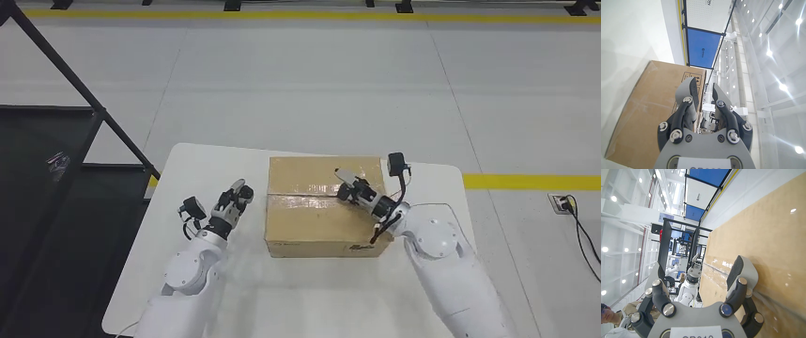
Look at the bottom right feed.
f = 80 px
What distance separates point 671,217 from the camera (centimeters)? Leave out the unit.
353
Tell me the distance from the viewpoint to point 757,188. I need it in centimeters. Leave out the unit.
97
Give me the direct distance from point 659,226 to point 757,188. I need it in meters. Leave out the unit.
3.81
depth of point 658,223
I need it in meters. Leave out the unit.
3.53
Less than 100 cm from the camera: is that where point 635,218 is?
no
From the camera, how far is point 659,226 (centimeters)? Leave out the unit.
358
